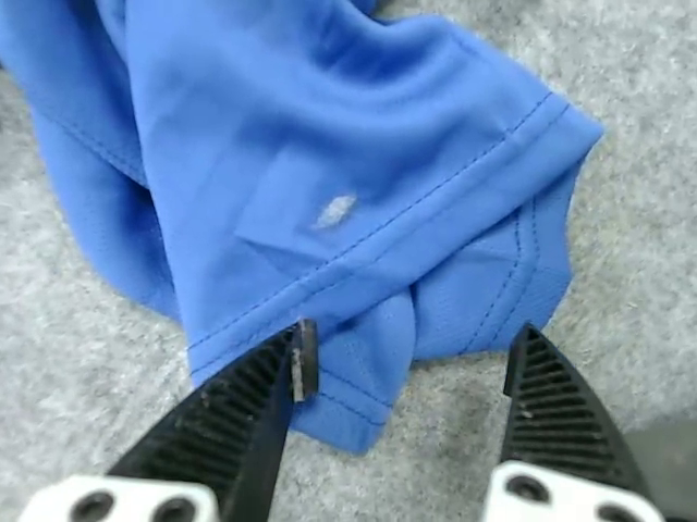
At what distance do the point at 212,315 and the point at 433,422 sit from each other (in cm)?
7.2

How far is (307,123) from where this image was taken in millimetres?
112

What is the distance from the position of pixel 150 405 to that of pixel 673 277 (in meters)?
0.160

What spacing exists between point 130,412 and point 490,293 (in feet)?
0.338

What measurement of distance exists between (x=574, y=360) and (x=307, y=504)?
9.0 cm

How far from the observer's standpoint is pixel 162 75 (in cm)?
10.6

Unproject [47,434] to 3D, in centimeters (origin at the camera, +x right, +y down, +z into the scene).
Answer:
(-7.9, 4.9, 13.6)

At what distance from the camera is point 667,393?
0.154m

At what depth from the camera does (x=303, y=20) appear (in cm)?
11.0

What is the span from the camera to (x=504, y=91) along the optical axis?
0.393ft

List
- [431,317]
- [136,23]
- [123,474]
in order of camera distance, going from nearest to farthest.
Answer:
1. [123,474]
2. [136,23]
3. [431,317]

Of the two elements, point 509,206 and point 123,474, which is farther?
point 509,206

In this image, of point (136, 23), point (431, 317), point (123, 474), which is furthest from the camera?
point (431, 317)

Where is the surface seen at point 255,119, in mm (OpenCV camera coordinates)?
(-18, -30, 111)

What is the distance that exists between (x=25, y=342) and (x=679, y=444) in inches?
7.53

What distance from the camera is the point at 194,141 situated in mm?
112

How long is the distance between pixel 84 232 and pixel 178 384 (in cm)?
4.8

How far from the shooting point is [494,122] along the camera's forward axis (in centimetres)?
11.9

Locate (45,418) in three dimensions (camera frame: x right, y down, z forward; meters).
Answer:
(-0.080, 0.045, 0.136)

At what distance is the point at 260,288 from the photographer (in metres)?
0.119

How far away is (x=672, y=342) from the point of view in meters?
0.153

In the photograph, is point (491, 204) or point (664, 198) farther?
point (664, 198)
